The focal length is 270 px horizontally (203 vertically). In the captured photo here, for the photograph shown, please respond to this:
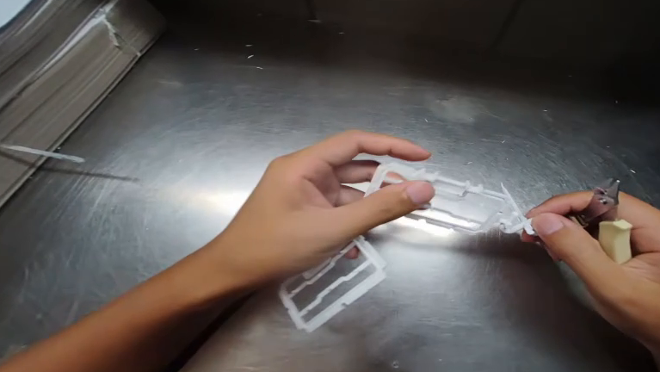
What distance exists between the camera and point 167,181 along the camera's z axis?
31.7 centimetres

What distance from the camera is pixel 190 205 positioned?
11.92 inches

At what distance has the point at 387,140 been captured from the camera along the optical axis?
15.8cm

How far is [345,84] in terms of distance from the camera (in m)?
0.338

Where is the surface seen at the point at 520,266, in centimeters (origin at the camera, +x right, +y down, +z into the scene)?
(18.0, 10.3, 22.8)

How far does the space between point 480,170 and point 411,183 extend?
170 mm

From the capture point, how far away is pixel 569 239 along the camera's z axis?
0.423 ft

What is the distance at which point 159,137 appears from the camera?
0.343 meters

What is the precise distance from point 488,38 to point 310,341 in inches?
19.47

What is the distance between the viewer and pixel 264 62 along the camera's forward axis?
36.9 centimetres

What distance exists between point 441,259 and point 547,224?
0.120 meters

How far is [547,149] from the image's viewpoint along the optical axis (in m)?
0.269

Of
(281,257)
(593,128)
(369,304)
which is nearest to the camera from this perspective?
(281,257)

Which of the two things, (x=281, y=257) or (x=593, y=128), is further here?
(x=593, y=128)

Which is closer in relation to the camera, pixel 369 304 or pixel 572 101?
pixel 369 304

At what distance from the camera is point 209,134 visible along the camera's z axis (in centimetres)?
33.5

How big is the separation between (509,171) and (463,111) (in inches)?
4.44

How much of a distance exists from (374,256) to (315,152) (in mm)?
86

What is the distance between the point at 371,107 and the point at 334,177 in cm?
18.5

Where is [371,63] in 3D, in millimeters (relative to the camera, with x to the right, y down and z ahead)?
(54, -211, 346)

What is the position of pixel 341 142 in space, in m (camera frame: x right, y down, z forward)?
(0.007, -0.033, 0.157)

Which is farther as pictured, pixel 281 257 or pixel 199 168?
pixel 199 168

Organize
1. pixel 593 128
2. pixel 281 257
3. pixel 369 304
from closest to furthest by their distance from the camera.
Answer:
pixel 281 257 → pixel 369 304 → pixel 593 128
